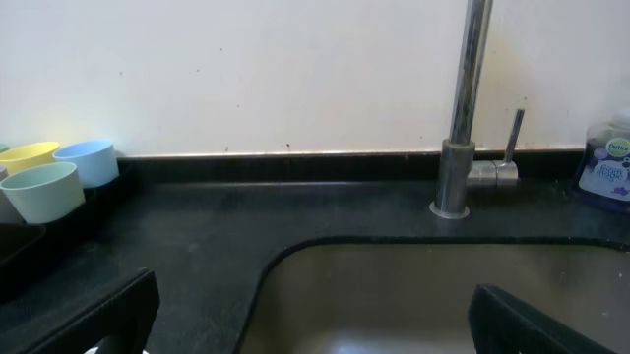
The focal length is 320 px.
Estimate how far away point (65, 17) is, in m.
0.447
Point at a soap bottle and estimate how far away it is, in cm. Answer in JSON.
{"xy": [605, 156], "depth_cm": 40.0}
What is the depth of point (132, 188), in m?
0.508
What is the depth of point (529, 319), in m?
0.074
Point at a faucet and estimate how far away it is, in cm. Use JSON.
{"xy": [463, 117], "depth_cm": 37.1}
